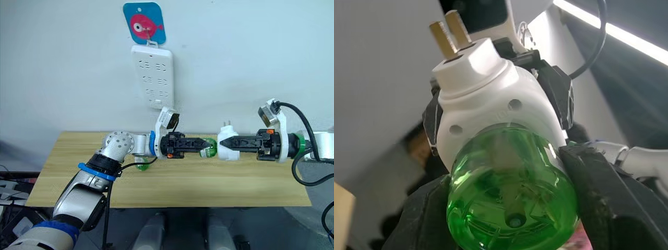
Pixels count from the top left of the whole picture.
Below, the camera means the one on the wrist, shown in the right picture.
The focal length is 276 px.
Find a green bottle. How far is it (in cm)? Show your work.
Pixel: (511, 198)
Opposite edges: (450, 187), (576, 203)
Span in pixels = √((576 − 450)² + (203 − 187)²) = 127 px
Actual span ≈ 3.9 cm
Depth = focal length × actual span / span in pixels = 276 × 3.9 / 127 = 8.5 cm
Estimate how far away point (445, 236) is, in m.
0.09
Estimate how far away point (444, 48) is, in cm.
10.8
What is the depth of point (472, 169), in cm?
8.4
